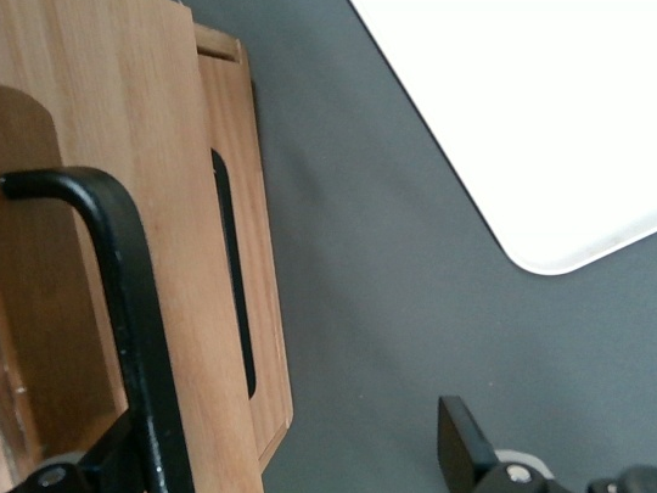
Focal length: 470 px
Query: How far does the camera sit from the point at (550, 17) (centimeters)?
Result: The depth is 31.0 cm.
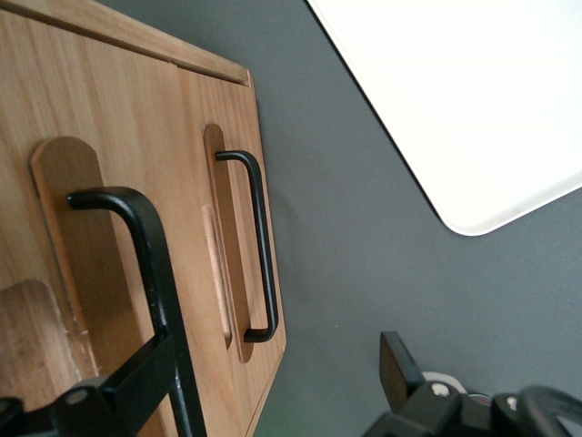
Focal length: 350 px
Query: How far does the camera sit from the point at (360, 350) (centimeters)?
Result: The depth is 45.1 cm.
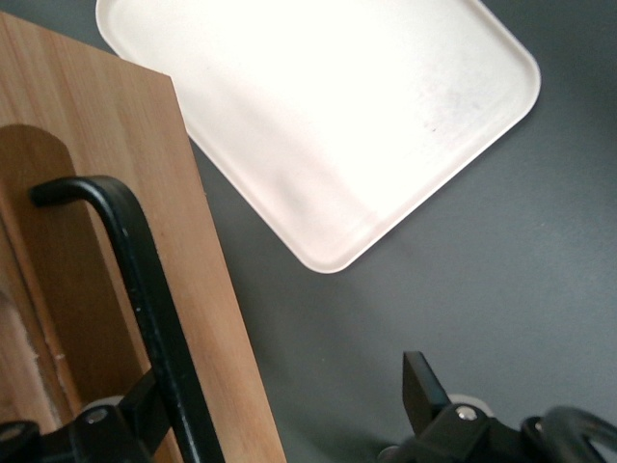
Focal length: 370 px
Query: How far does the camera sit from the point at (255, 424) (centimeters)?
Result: The depth is 21.5 cm.
